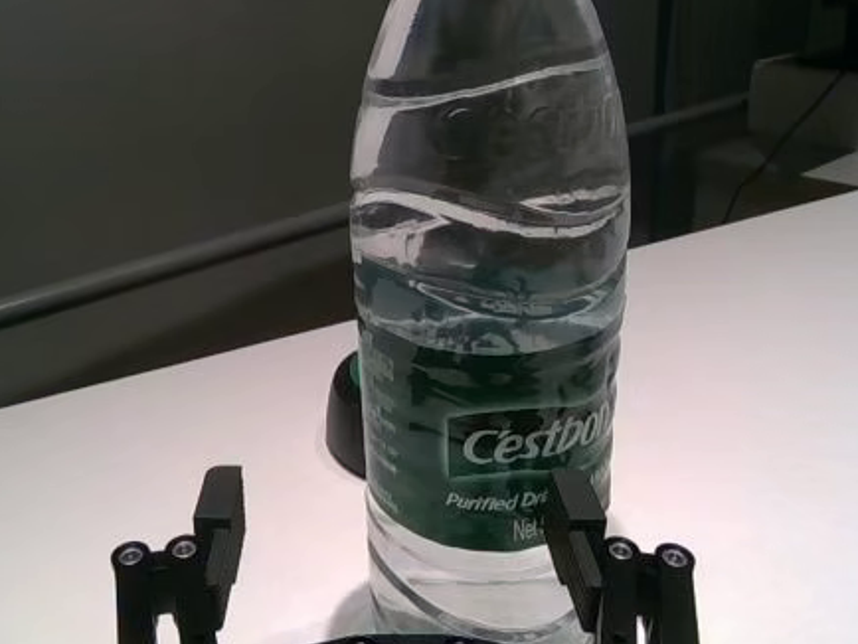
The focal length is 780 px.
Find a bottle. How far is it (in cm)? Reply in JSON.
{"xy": [491, 162], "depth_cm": 15.4}
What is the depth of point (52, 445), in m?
0.36
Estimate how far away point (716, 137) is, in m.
1.20
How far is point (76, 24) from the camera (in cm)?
76.9
